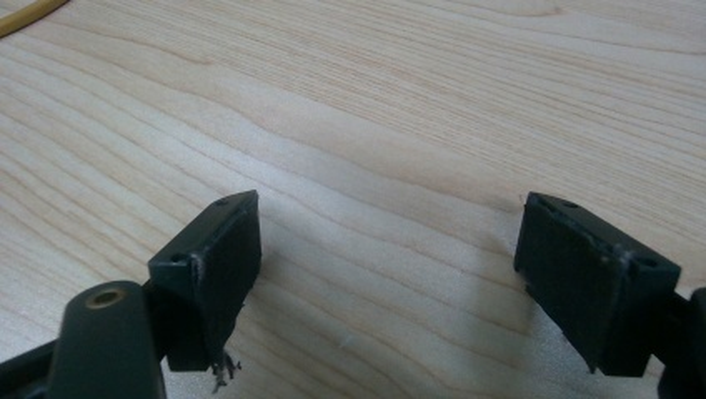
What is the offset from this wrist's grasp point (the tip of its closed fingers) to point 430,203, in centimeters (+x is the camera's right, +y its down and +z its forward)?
(1.7, -0.7, 0.5)

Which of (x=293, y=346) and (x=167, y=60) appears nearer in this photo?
(x=293, y=346)

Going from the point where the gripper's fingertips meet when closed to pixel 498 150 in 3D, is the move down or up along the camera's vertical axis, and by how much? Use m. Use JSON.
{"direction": "up", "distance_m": 0.026}

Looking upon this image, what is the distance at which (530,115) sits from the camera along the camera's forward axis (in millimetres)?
134

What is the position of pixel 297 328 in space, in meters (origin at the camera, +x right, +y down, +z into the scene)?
(-0.015, 0.036, 0.100)

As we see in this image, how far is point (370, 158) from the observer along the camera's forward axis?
12.7cm

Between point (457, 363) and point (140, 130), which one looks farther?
point (140, 130)

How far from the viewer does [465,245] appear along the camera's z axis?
0.11 metres

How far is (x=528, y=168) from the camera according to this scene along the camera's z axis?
0.12m

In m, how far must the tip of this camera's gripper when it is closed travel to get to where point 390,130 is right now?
0.04

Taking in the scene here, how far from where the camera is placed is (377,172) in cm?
12.4

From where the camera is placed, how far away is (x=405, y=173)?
12.3 centimetres

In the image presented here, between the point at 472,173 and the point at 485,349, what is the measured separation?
0.06 metres

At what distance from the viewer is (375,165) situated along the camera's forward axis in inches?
4.93

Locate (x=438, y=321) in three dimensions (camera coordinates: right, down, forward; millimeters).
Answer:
(24, 34, 100)

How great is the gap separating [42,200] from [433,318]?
0.434ft

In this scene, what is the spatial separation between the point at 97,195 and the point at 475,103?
0.14m

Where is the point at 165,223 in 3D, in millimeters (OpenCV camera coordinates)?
(-60, 7, 116)

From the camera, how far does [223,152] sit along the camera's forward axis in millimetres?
129

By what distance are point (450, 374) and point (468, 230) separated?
1.67 inches

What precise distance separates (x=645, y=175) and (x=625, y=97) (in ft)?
0.12

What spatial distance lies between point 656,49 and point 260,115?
16.4 cm

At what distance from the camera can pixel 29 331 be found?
0.10 meters

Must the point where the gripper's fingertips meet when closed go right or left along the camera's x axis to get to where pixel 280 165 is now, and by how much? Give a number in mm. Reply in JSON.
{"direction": "left", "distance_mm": 34}

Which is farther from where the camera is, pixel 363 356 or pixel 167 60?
pixel 167 60
